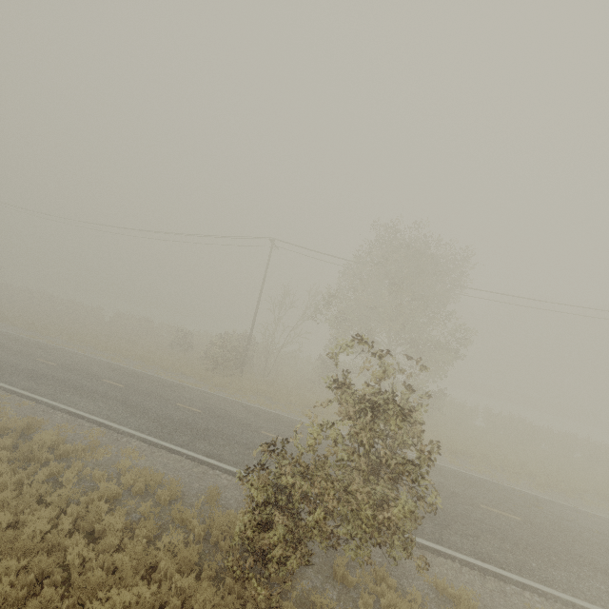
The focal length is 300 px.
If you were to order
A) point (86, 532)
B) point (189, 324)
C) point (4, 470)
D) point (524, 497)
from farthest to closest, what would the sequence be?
point (189, 324), point (524, 497), point (4, 470), point (86, 532)

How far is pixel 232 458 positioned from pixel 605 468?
84.5 feet

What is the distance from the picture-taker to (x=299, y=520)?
713 centimetres

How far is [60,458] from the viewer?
403 inches

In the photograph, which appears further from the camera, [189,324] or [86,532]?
[189,324]

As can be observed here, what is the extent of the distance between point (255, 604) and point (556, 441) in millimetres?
27626

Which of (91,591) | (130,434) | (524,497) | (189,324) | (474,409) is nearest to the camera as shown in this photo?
(91,591)

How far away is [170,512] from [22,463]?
509 centimetres

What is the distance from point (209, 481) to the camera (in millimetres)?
10820

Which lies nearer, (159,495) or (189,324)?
(159,495)

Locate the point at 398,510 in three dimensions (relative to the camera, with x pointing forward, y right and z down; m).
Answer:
(6.68, 2.05, 4.52)

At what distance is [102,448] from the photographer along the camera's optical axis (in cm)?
1116

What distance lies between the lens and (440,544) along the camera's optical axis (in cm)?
984

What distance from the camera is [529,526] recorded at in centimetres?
1185

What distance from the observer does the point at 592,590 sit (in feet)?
30.2

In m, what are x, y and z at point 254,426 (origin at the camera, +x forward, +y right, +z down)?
(15.61, -2.56, 6.27)

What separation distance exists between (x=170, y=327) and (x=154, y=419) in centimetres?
2705

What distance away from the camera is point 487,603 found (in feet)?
26.7

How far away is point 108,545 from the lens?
742 cm

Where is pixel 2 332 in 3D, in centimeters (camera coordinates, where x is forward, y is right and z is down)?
(2300, -2282, 212)

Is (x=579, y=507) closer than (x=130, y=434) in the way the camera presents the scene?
No
